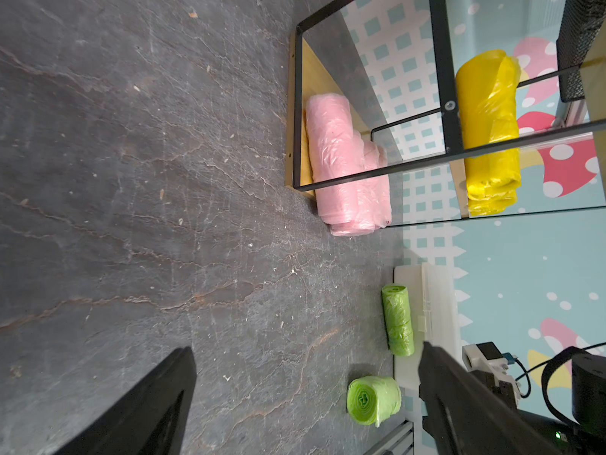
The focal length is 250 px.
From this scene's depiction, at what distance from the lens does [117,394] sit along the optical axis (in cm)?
14.5

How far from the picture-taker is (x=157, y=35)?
17.9 centimetres

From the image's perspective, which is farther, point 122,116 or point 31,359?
point 122,116

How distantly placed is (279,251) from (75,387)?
0.584 feet

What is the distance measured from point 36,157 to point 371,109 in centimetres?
60.5

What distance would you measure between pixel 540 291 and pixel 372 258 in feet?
1.488

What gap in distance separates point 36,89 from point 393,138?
79.3 cm

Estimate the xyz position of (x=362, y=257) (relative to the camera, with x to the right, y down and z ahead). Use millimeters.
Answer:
(112, 52, 477)

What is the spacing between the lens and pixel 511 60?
243 mm

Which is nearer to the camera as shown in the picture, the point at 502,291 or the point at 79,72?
the point at 79,72

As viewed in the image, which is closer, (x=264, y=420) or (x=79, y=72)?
(x=79, y=72)

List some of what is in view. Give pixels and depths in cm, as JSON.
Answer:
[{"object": "white box", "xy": [436, 303], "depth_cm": 57.2}]

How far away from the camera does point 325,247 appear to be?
0.361 m

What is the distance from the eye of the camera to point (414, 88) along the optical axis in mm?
659

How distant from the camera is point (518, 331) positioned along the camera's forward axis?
619mm

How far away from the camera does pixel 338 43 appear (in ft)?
1.516

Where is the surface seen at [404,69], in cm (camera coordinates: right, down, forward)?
(25.1, -36.4, 61.8)

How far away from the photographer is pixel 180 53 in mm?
193
